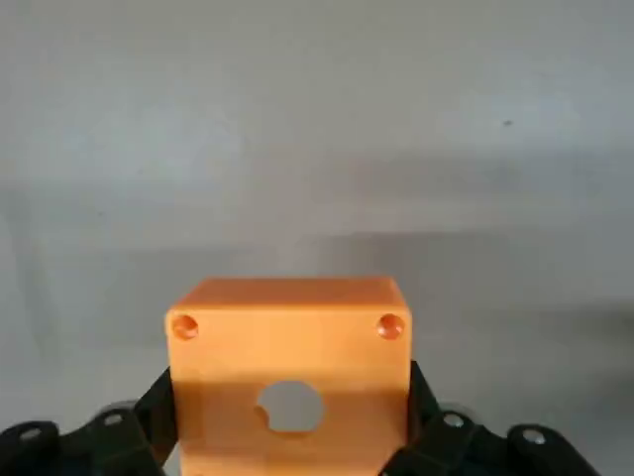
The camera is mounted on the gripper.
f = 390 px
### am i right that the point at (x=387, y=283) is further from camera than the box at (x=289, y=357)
yes

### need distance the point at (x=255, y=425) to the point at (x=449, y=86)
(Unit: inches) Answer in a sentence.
The real-world distance between the point at (x=255, y=425) and the point at (x=449, y=86) is approximately 9.6 in.

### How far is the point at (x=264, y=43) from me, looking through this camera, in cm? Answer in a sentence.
In this image, the depth of the point at (x=264, y=43) is roughly 25.8 cm.

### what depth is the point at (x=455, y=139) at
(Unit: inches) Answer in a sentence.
From where the picture was taken, the point at (x=455, y=139) is about 10.6 in away.

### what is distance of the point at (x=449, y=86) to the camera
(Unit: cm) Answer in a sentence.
Relative to the camera, the point at (x=449, y=86) sits at a depth of 26.3 cm.

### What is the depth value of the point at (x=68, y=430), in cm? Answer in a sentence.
From the viewpoint of this photo, the point at (x=68, y=430) is 32.3 cm away.

